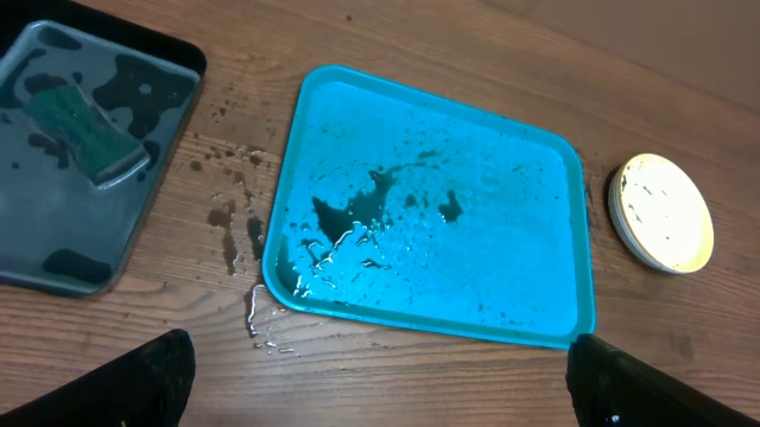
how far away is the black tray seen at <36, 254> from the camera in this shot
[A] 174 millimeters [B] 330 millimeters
B

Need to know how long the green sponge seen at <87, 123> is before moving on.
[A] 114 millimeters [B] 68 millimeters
A

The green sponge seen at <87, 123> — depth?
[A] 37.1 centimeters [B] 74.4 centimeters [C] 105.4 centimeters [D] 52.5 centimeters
A

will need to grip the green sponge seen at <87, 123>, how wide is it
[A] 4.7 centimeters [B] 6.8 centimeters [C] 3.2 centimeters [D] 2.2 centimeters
A

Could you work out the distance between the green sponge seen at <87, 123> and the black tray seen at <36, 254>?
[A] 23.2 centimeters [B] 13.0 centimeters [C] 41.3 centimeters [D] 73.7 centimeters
B

